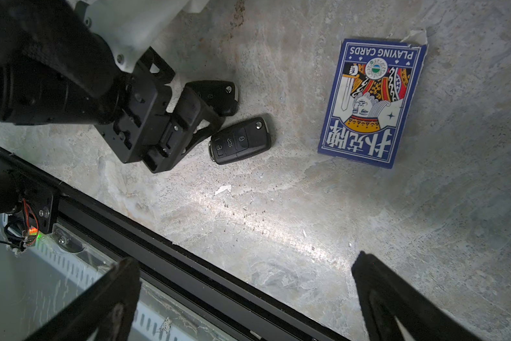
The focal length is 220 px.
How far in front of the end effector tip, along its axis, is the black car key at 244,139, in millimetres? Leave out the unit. 154
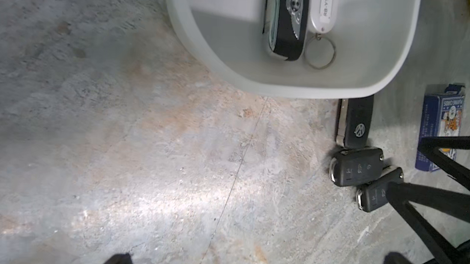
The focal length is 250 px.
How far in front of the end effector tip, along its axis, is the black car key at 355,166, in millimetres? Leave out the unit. 134
